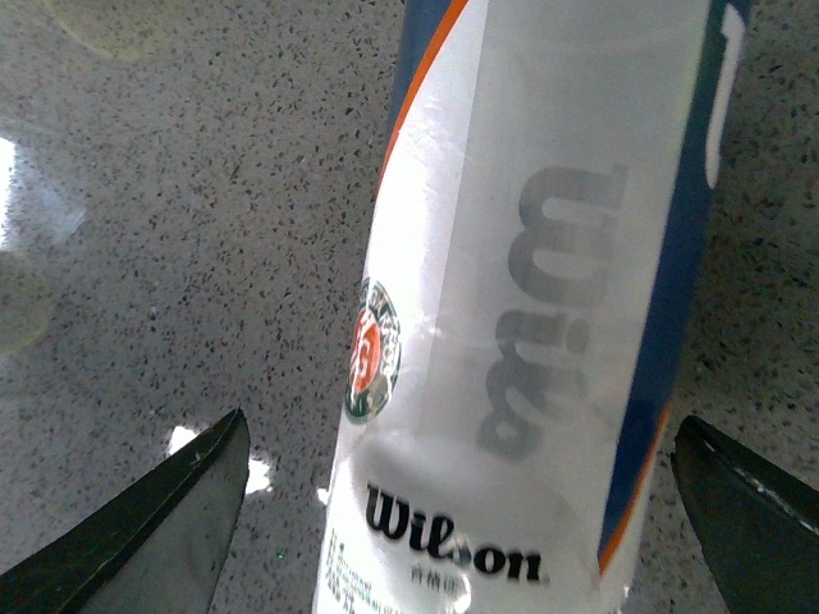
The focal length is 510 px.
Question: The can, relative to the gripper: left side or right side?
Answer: Right.

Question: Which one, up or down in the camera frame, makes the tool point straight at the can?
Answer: Up.

